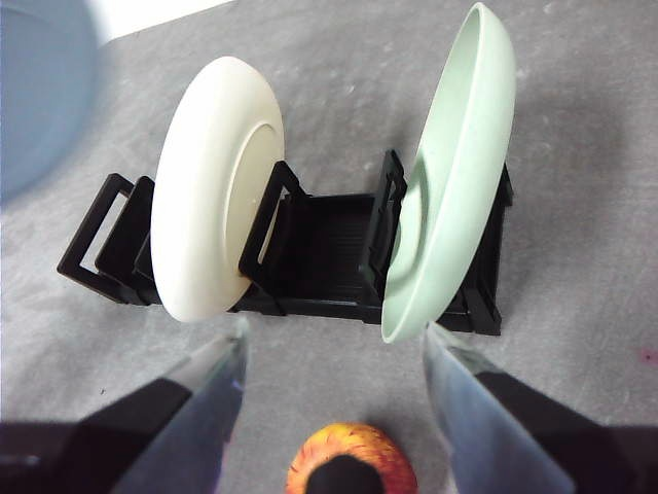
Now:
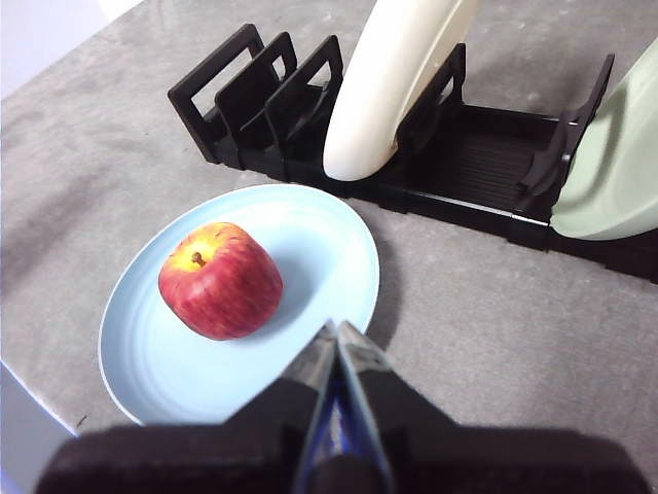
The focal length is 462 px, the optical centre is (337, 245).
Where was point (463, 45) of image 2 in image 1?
[282, 162]
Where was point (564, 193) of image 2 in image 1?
[393, 273]
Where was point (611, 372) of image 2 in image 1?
hidden
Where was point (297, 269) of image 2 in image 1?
hidden
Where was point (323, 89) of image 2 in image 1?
hidden
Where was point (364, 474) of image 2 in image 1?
on the gripper
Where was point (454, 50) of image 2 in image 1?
[275, 170]
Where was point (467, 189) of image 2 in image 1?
[323, 283]
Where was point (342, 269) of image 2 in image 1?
hidden
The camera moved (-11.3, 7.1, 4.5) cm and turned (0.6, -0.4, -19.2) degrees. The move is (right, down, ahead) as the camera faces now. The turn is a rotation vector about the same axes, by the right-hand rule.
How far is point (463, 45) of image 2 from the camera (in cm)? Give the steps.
Same point in image 1: (282, 162)
Lens distortion: small
Without the rotation = (282, 162) rotated by (-0.6, 0.4, 19.2) degrees = (315, 154)
Disparity in x = 315 - 463 = -148 px
Pixels from centre = 315 - 337 = -22 px
Depth = (focal length · move right - pixels from centre · move ahead) / disparity = (462 · (-11.3) - (-22) · 4.5) / (-148) = (-5220.6 - (-99)) / (-148) = -5121.6 / (-148) = 34.6 cm
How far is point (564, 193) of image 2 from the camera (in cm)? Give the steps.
Same point in image 1: (393, 273)
Lens distortion: small
Without the rotation = (393, 273) rotated by (-0.6, 0.4, 19.2) degrees = (383, 295)
Disparity in x = 383 - 564 = -181 px
Pixels from centre = 383 - 337 = 46 px
Depth = (focal length · move right - pixels from centre · move ahead) / disparity = (462 · (-11.3) - 46 · 4.5) / (-181) = (-5220.6 - 207) / (-181) = -5427.6 / (-181) = 30.0 cm
